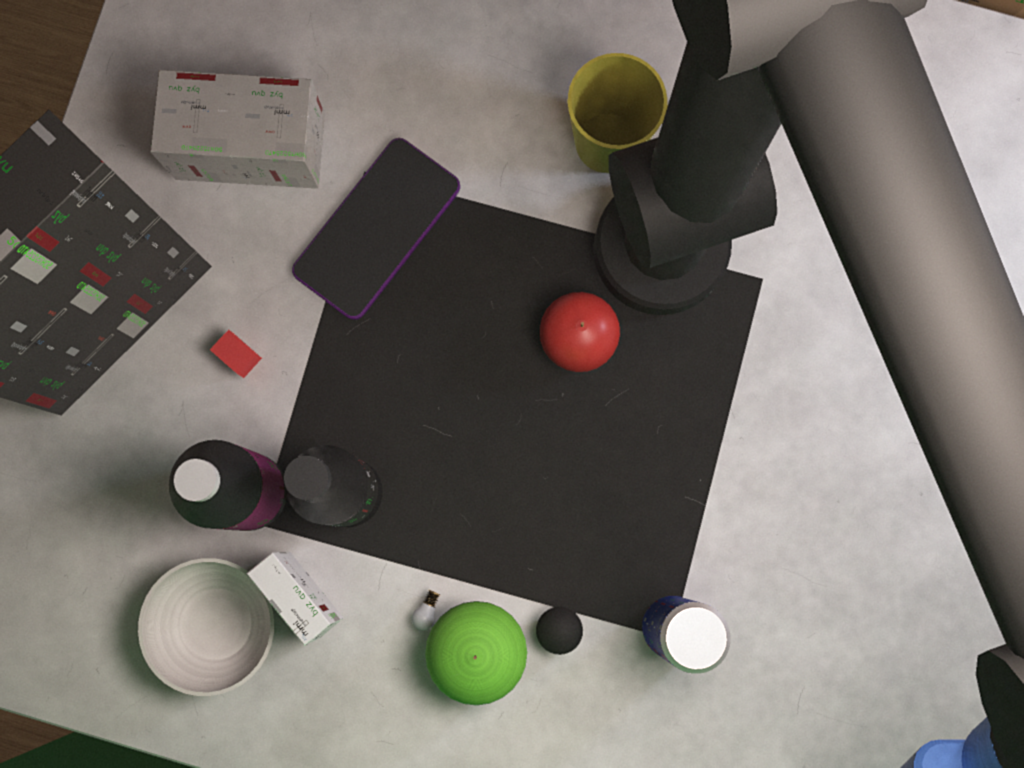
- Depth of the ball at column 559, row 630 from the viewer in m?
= 1.026
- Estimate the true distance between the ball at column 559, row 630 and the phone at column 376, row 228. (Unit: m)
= 0.384
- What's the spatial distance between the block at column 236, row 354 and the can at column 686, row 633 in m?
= 0.446
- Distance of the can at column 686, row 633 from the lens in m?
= 0.934
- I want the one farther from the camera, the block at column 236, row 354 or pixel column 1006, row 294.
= block at column 236, row 354
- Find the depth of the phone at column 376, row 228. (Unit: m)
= 1.102
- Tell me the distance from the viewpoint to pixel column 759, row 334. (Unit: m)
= 1.101
